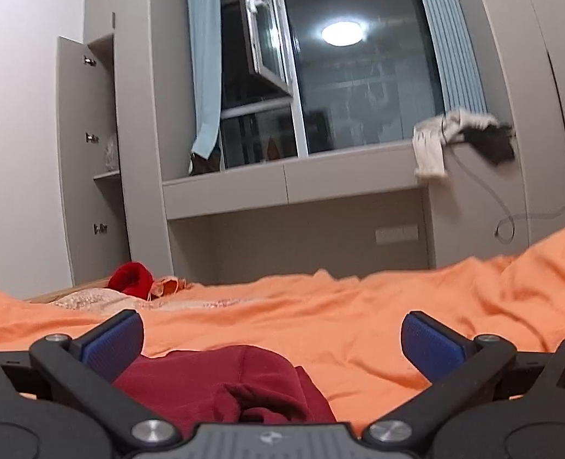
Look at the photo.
distance camera the surface at <183, 86>
I need it in m. Return JSON.
Answer:
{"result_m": 2.50}
Give me the direct distance from the surface at <31, 387> to the surface at <378, 138>. I need it in m. Return JSON.
Answer:
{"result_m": 2.82}
What distance is the surface at <418, 287> from the camera at? I need it in m. Return JSON.
Answer:
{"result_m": 0.69}
Does the surface at <378, 138> lie beyond 1.2 m of the camera? Return JSON.
Answer:
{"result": true}
distance from camera to the surface at <325, 12>? I need it in m. Return JSON.
Answer:
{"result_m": 2.72}
Guess how far the surface at <18, 120> is from the lens. I need it in m. Return JSON.
Answer:
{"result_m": 1.83}
